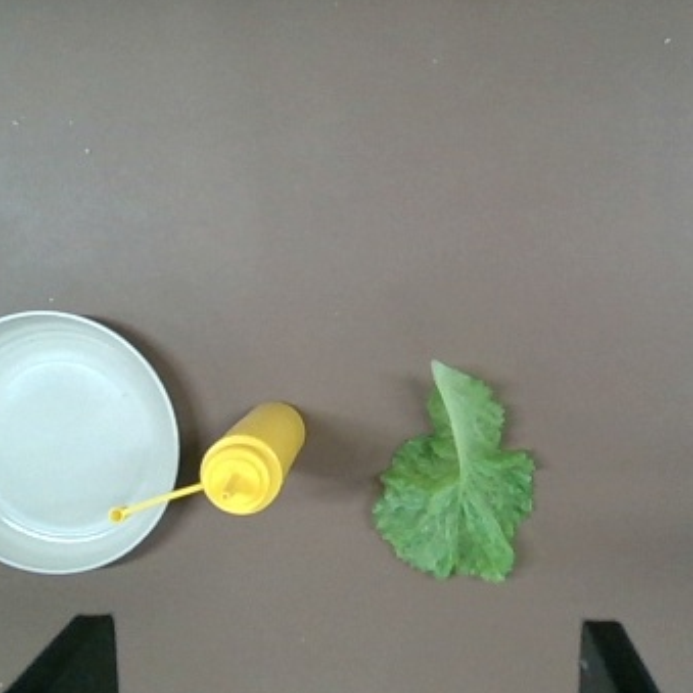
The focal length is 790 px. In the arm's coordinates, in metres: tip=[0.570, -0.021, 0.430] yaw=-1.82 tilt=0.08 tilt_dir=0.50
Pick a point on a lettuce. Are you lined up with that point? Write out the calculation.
Lettuce: at (456, 483)
Spot straight below the gripper: (419, 397)
Gap right in the image ~ 0.027 m
Gap up in the image ~ -0.060 m
Image right, in the arm's axes = (cos(yaw), sin(yaw)) = (cos(-1.82), sin(-1.82)) = (-0.247, -0.969)
Image up, in the arm's axes = (-sin(yaw), cos(yaw)) = (0.969, -0.247)
Move = gap right * image right + gap up * image up = 0.027 * (-0.247, -0.969) + (-0.060) * (0.969, -0.247) = (-0.065, -0.011) m
Goal = tip + move = (0.570, -0.021) + (-0.065, -0.011) = (0.505, -0.032) m
Distance to move = sqrt((-0.065)**2 + (-0.011)**2) = 0.066 m
Lined up (within 0.02 m)? 0.066 >= 0.02, so no
